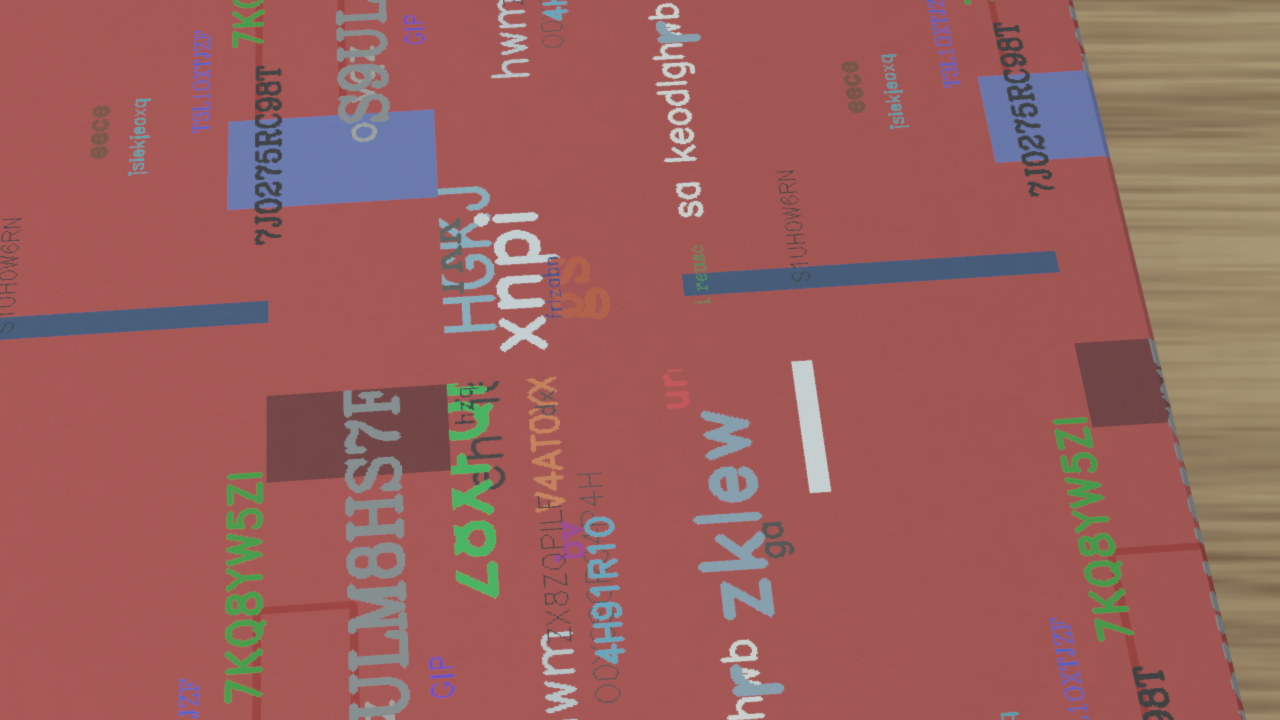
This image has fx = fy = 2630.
Q: Is point (1226, 89) farther from the camera than point (473, 52)?
A: Yes
Q: nearer the camera? point (155, 436) or point (1086, 0)
A: Point (155, 436)
Q: What's the depth to point (647, 217)? [cm] No need to be exact.
A: About 34 cm
Q: What's the distance from my viewpoint to point (1100, 48)? [cm] No need to be exact.
A: About 44 cm
Q: What's the distance to point (11, 531) from the camera position? [cm] No need to be exact.
A: About 31 cm
